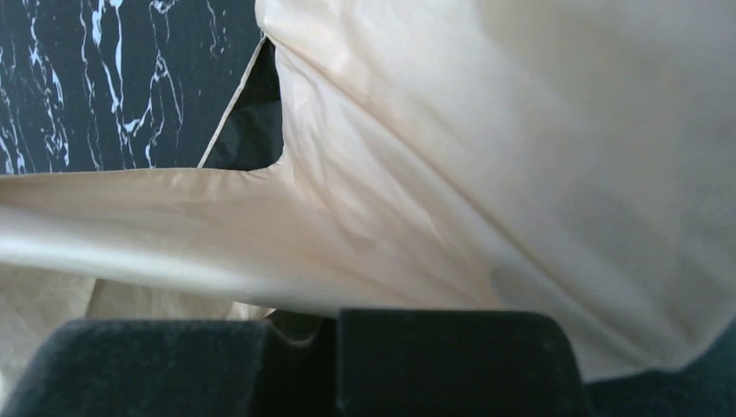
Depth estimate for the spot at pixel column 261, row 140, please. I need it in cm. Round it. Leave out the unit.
18
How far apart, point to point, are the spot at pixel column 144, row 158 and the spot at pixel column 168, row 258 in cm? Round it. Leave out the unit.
16
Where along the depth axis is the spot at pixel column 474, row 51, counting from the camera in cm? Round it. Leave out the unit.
12
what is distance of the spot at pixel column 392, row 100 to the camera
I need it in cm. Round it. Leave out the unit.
14
